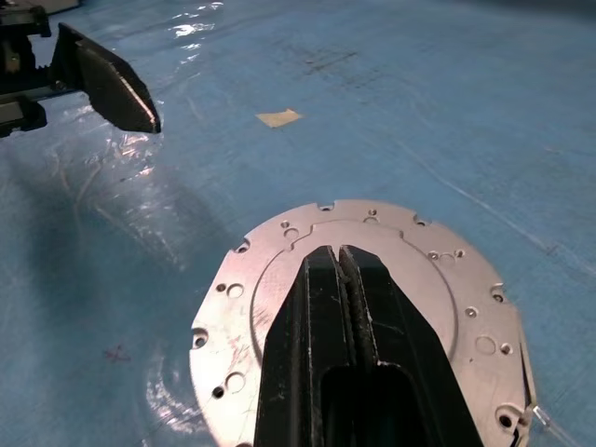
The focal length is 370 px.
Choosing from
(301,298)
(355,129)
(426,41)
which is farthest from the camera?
(426,41)

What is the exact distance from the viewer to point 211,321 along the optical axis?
112 mm

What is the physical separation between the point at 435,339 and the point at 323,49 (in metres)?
0.357

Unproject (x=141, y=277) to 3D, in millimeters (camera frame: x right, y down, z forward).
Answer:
(-74, 26, 177)

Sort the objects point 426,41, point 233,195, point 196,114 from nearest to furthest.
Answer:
1. point 233,195
2. point 196,114
3. point 426,41

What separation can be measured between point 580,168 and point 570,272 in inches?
3.03

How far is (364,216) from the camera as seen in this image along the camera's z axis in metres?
0.133

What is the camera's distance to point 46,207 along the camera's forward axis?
0.230 meters

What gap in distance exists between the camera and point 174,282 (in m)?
0.172

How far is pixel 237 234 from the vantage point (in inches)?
7.49

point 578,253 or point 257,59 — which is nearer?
point 578,253

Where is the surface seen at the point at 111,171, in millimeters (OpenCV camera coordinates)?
(-126, -36, 251)

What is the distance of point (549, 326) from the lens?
0.137m

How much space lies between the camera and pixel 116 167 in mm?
254

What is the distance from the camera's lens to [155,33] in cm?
48.8

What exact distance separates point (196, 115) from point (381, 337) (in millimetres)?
272

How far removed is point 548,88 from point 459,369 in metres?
0.251

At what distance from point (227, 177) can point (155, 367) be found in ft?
0.398

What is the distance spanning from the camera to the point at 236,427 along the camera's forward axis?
88 mm

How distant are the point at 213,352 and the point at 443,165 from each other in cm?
16.7

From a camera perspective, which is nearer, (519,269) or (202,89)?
(519,269)

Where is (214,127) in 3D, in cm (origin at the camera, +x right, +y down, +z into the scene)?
(-6.1, -7.4, 27.8)

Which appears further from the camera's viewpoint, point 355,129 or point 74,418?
point 355,129
